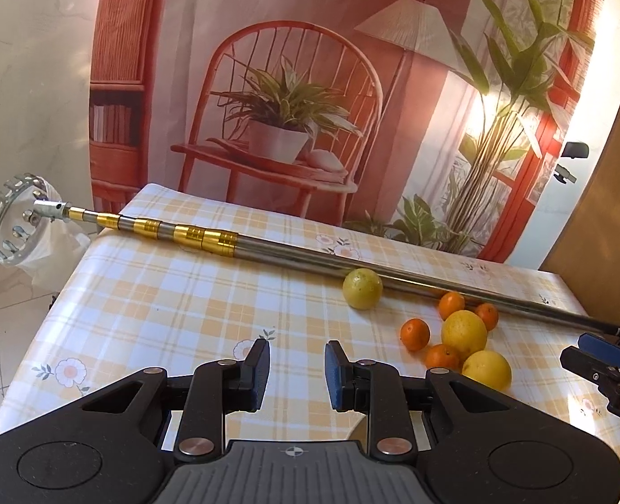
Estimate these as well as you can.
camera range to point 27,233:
34.4 centimeters
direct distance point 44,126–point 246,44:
77.3 centimeters
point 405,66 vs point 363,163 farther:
Point 363,163
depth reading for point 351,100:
65.7 centimeters
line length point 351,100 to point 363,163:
14.9 centimeters
